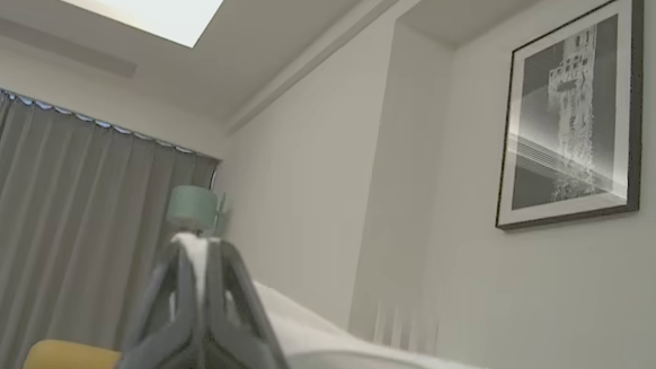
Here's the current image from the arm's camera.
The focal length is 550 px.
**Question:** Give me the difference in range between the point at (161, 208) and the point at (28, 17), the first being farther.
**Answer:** 61 centimetres farther.

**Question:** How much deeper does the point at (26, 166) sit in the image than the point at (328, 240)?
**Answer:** It's 95 centimetres farther away.

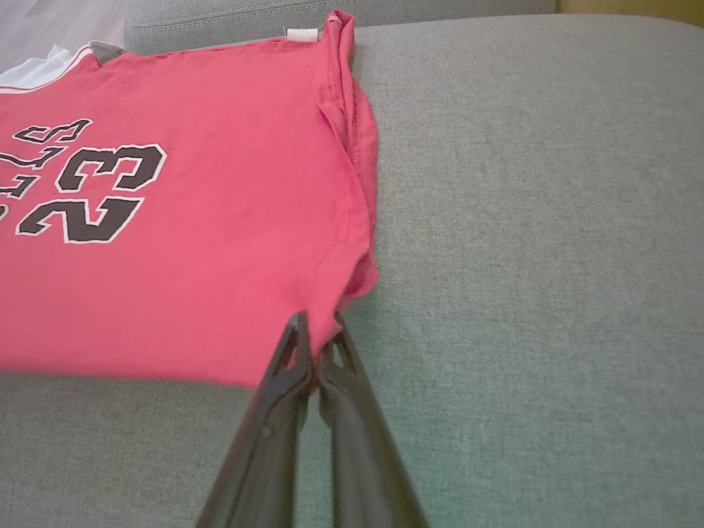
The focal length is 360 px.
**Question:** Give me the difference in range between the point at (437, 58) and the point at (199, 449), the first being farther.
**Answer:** 13 centimetres farther.

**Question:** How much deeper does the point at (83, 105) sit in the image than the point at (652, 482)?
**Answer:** It's 14 centimetres farther away.

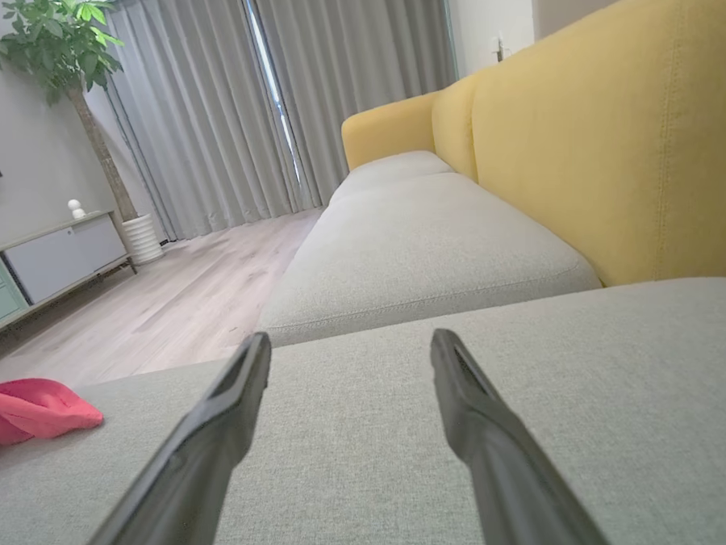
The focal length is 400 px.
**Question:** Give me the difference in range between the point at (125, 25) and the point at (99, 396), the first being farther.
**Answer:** 289 centimetres farther.

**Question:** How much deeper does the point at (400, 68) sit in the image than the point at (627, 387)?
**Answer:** It's 307 centimetres farther away.

